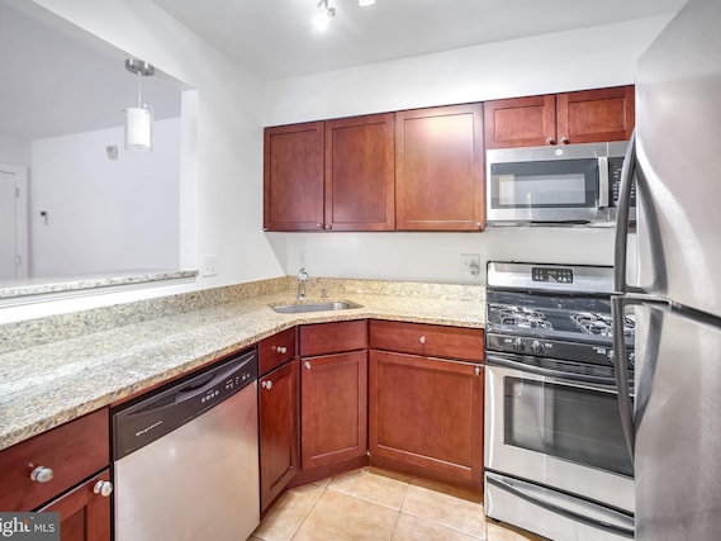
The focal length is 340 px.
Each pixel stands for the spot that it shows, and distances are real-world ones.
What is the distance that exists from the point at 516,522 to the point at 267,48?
2.81 meters

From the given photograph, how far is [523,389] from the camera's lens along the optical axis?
1478 millimetres

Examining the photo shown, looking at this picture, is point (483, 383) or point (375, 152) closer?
point (483, 383)

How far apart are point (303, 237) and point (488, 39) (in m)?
1.75

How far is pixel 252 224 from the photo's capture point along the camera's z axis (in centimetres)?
238

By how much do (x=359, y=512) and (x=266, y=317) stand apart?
1.04 metres

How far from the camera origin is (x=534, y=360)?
144 cm

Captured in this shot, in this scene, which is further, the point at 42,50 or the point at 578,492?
the point at 42,50

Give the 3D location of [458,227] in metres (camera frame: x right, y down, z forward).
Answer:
(0.56, -0.24, 1.90)

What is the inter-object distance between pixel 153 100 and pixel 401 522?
3.29 metres

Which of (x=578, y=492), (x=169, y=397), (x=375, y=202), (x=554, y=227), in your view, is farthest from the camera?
(x=375, y=202)

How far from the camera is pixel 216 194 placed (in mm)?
2072

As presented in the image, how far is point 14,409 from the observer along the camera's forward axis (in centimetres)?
81

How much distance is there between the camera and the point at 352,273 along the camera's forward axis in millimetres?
2500

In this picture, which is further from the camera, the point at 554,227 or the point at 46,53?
the point at 46,53

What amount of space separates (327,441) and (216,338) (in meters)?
0.86

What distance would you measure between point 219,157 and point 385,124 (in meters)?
1.02

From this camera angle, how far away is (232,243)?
2206 mm

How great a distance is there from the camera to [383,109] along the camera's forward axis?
7.26 ft

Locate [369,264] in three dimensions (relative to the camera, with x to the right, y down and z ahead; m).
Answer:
(0.07, -0.05, 2.45)

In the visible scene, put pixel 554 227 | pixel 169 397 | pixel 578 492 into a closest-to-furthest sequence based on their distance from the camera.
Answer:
pixel 169 397 < pixel 578 492 < pixel 554 227

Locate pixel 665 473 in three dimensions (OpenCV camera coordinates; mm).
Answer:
(578, 383, 612)

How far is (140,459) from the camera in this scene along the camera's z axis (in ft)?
3.26
